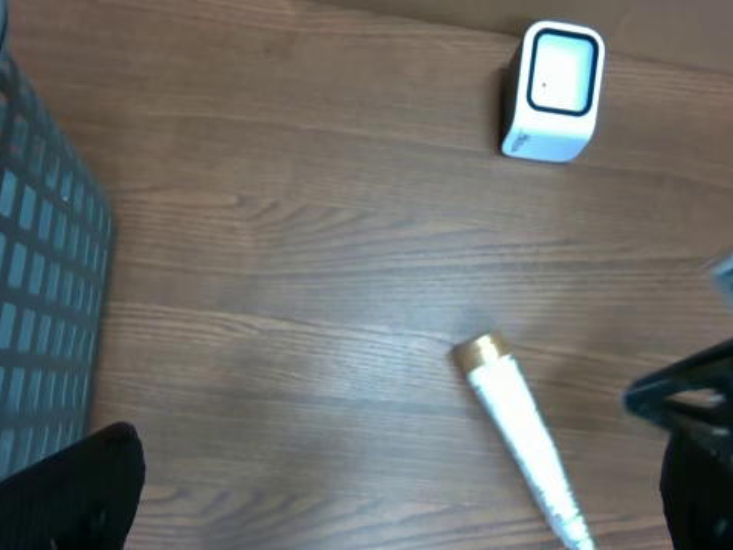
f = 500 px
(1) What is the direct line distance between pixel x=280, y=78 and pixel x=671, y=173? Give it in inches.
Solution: Around 18.6 in.
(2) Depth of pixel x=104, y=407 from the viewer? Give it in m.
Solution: Around 0.470 m.
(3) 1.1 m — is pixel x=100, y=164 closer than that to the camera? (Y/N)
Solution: Y.
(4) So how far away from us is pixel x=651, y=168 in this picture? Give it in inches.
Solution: Around 22.5 in.
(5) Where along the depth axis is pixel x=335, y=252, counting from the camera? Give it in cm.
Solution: Around 51.9 cm.
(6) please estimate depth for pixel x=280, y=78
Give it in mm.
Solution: Around 560 mm.
